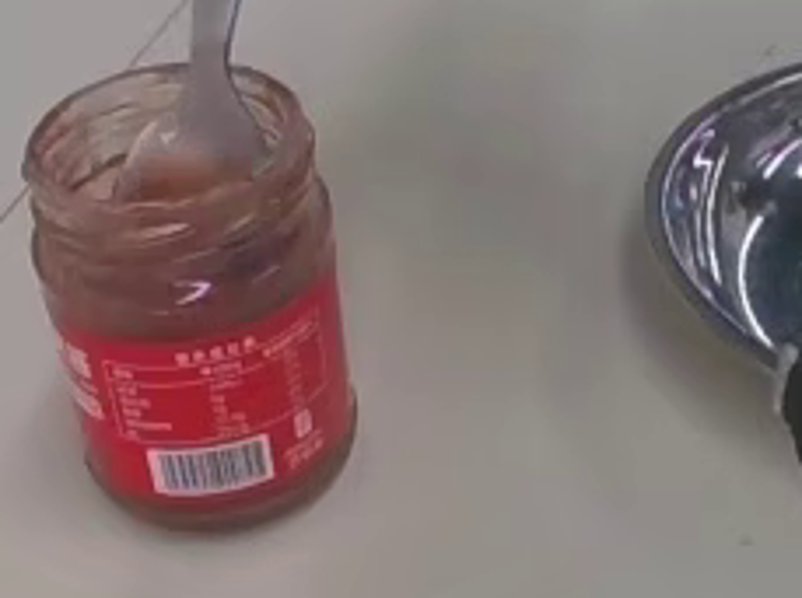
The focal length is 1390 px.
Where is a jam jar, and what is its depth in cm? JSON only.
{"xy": [190, 292], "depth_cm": 25.0}
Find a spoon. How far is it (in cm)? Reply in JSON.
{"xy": [208, 141], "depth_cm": 26.8}
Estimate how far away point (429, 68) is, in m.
0.427
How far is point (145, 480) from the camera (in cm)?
28.1
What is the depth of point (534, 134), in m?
0.387
